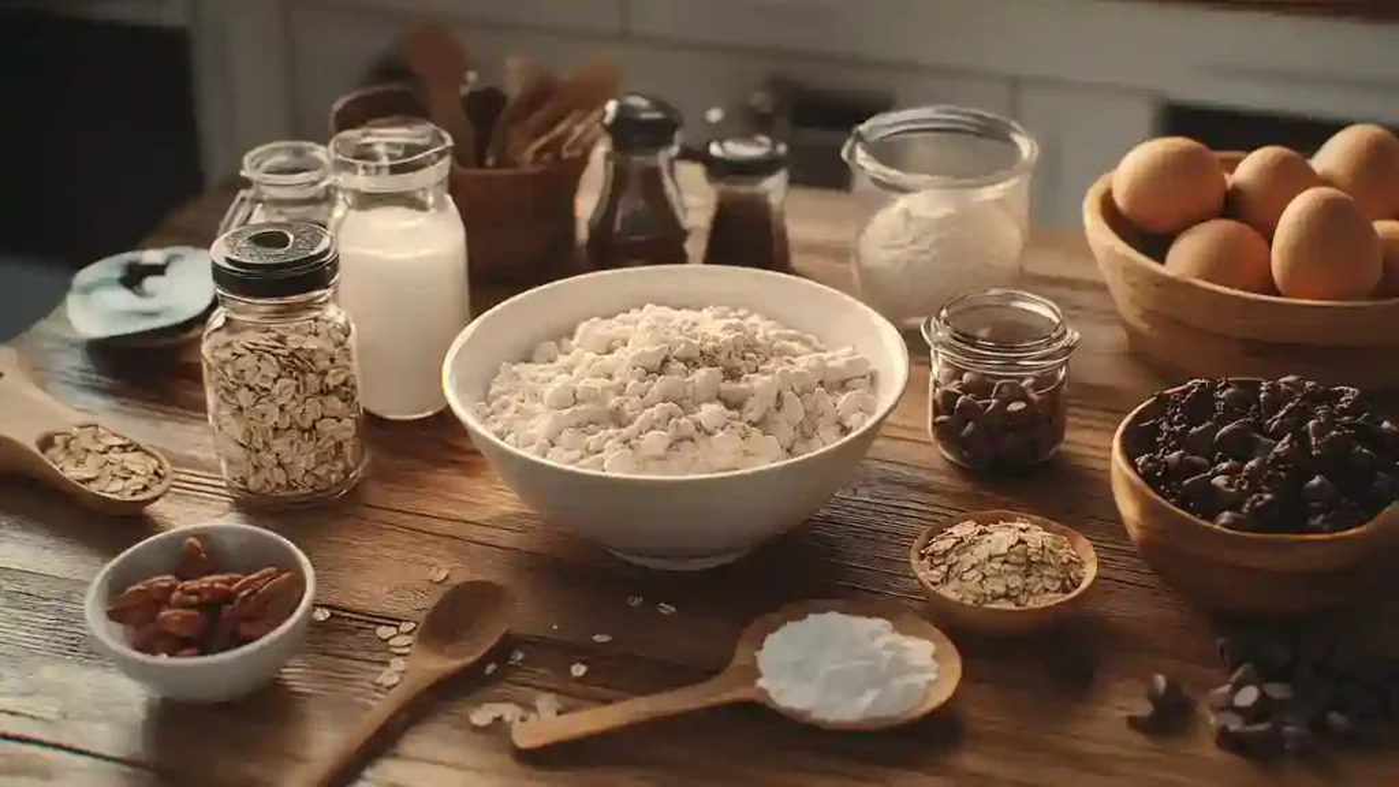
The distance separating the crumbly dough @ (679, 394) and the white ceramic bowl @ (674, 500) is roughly 7 centimeters.
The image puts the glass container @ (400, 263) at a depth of 121 centimeters.
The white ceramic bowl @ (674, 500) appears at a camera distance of 106 centimeters.
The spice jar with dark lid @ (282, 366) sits 114 centimeters from the camera.
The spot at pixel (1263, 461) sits 106 centimeters from the camera.
